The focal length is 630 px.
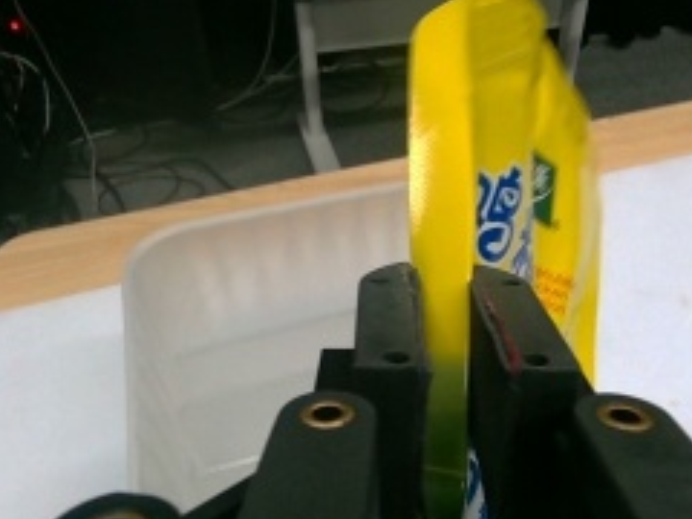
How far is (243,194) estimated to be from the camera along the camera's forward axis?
451 mm

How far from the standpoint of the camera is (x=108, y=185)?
59.34 inches

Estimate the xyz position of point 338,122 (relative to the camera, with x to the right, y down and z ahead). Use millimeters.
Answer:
(-16, -363, 1677)

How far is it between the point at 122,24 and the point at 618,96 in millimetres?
1313

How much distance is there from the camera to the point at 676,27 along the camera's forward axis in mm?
1977

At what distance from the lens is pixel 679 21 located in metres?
1.956

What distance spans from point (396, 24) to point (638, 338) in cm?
135.3

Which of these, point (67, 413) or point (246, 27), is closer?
point (67, 413)

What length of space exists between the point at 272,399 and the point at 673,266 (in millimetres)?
236

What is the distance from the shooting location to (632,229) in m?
0.371

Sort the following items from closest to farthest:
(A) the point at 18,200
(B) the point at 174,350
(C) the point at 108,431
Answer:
(B) the point at 174,350, (C) the point at 108,431, (A) the point at 18,200

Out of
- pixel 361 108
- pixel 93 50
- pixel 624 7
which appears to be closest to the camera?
pixel 93 50

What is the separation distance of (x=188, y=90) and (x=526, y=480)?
5.146 feet

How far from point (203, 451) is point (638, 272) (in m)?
0.250

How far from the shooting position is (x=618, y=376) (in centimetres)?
28.9

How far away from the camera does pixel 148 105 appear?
1580 millimetres

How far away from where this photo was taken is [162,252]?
0.814 ft

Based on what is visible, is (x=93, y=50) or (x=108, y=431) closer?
(x=108, y=431)

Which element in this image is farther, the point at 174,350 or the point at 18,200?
the point at 18,200

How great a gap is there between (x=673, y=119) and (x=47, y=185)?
1.328 metres

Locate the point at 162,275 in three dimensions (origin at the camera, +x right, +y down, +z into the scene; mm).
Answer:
(-73, 7, 253)

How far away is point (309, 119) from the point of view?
1544mm

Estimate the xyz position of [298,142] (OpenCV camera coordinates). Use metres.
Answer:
(-0.119, -0.297, 1.617)
